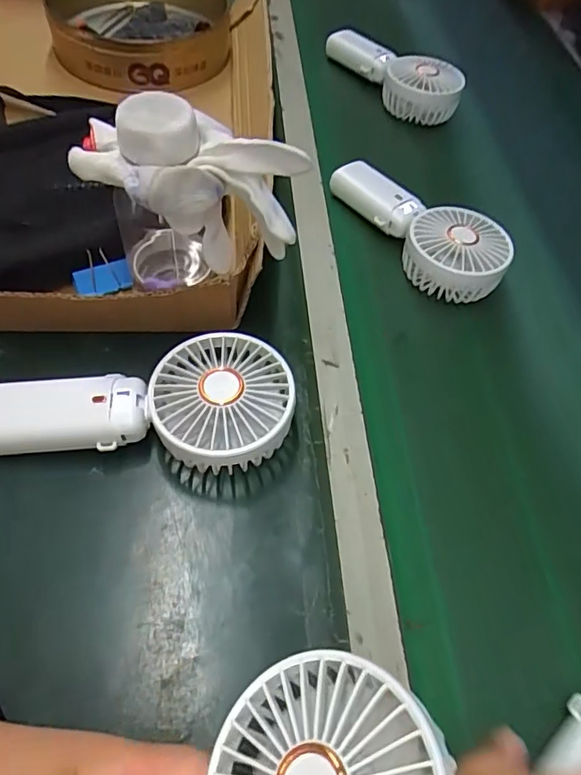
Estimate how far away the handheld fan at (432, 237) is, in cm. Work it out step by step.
Opposite edges: (329, 184), (511, 265)
Actual size ≈ 18.3 cm
Size in pixels = sqrt((511 - 329)^2 + (265 - 184)^2) = 199 px
Focal length ≈ 530 px
Depth = focal length * actual size / size in pixels = 530 * 18.3 / 199 = 48.7 cm
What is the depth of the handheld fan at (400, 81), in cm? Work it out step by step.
Opposite edges: (325, 52), (461, 97)
Actual size ≈ 17.1 cm
Size in pixels = sqrt((461 - 325)^2 + (97 - 52)^2) = 143 px
Depth = focal length * actual size / size in pixels = 530 * 17.1 / 143 = 63.4 cm
